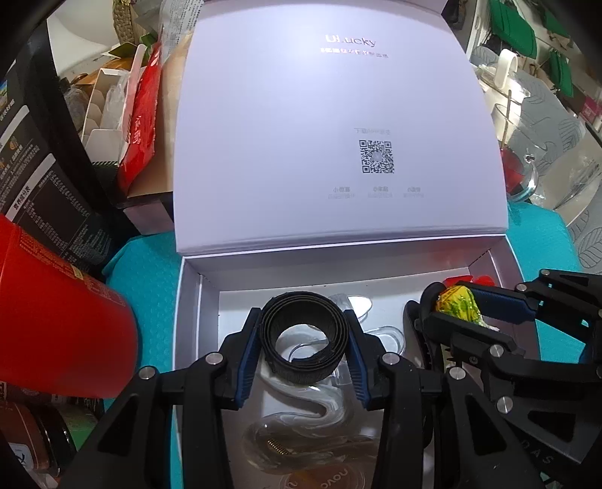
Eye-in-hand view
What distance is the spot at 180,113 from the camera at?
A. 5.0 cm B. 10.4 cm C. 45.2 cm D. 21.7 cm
B.
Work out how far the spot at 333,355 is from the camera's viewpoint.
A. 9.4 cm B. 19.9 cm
A.
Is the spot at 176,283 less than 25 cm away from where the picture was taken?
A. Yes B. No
A.
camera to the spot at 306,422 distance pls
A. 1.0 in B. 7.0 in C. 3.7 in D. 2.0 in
C.
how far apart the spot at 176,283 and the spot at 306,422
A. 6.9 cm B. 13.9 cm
B.
